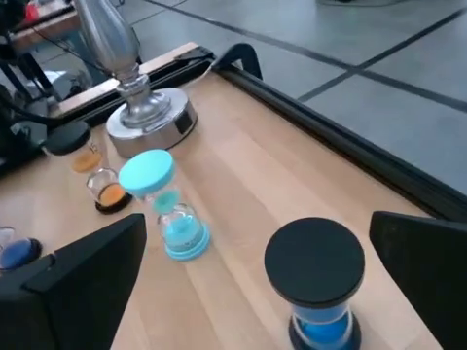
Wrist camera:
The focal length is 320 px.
- From the camera, how far is the black-capped hourglass located at [316, 257], in centimetres?
- 14.8 cm or so.
- From the camera, how far is the teal hourglass located at [166, 206], in centimetres?
- 26.1 cm or so.
- alignment move for the black-capped hourglass located at [316, 257], in centimetres?
- Slide 2.9 cm right and 3.3 cm down.
- Left or right of the claw is the teal hourglass located at [166, 206]?
- Pretty sure it's left.
